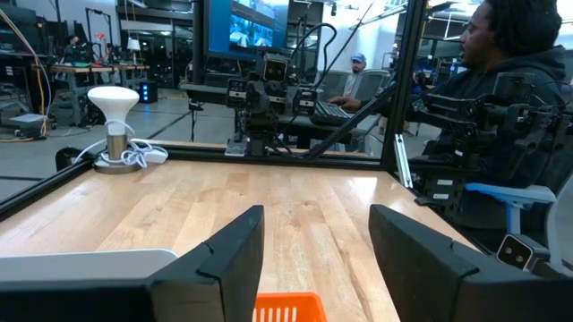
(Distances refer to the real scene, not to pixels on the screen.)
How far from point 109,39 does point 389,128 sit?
4982 millimetres

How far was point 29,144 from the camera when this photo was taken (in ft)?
10.561

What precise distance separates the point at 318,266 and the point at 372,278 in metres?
0.071

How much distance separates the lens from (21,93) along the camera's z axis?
3.640 m

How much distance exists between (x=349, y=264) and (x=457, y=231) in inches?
9.67

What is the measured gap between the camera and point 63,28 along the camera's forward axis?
12.764ft

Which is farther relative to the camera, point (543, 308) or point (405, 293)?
point (405, 293)

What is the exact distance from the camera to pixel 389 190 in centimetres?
66.8

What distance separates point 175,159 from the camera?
0.735m

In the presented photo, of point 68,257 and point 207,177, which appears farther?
point 207,177

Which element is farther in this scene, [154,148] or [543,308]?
[154,148]

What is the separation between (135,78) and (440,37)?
192.58 inches

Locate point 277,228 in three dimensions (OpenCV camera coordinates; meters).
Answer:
(-0.018, 0.104, 0.468)

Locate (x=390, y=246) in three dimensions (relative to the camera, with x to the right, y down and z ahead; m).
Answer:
(0.031, 0.025, 0.087)

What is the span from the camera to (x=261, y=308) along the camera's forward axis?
275 millimetres

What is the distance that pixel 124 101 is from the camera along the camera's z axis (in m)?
0.591

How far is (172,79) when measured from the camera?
4865 mm

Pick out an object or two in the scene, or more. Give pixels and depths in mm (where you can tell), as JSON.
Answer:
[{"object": "person", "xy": [535, 64]}, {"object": "orange tray", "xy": [286, 308], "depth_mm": 274}]
